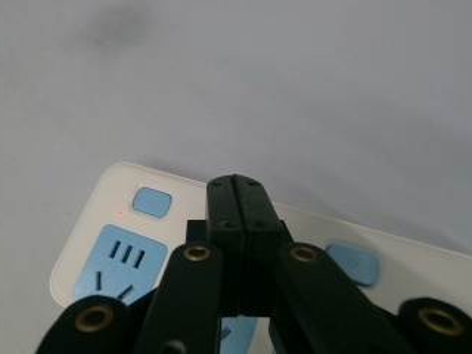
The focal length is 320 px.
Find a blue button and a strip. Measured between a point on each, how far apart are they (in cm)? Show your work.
Blue button: pixel (152, 201), depth ≈ 14.2 cm
Strip: pixel (108, 244), depth ≈ 13.8 cm
Offset across the image ≈ 2.6 cm
Depth offset = 14.2 - 13.8 = 0.4 cm
Straight-line distance = sqrt(offset across the image^2 + depth offset^2) = sqrt(2.6^2 + 0.4^2) = 2.6 cm
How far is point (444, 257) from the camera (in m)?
0.109
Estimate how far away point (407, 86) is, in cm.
16.4
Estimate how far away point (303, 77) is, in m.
0.182
